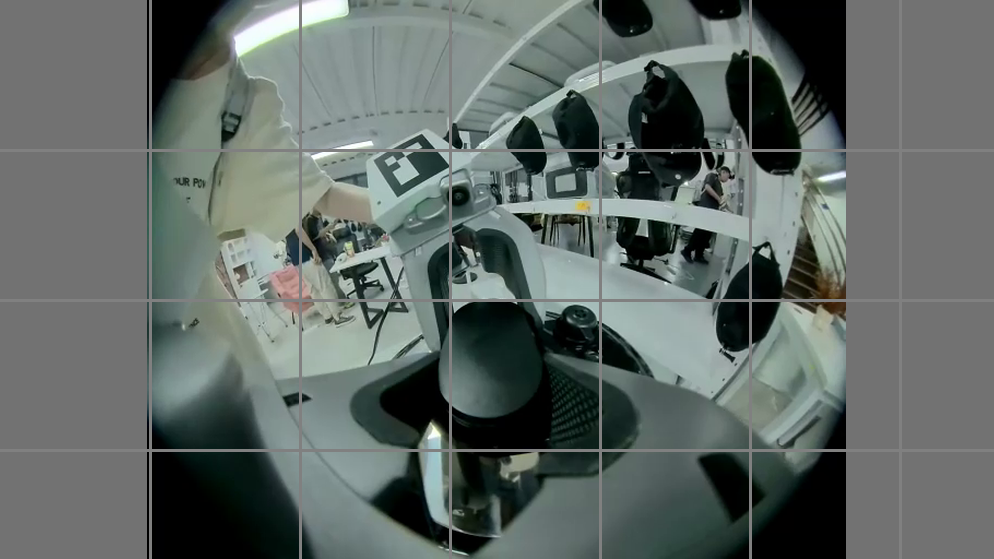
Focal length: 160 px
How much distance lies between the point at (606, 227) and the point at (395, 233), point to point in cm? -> about 528 centimetres
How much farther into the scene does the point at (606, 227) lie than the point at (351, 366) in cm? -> about 293 centimetres
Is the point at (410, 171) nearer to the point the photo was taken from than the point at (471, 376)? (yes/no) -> no
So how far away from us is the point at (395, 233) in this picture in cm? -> about 14 centimetres
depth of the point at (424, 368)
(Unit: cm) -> about 7 centimetres
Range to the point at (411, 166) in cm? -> about 12 centimetres
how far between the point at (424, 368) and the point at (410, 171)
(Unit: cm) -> about 14 centimetres
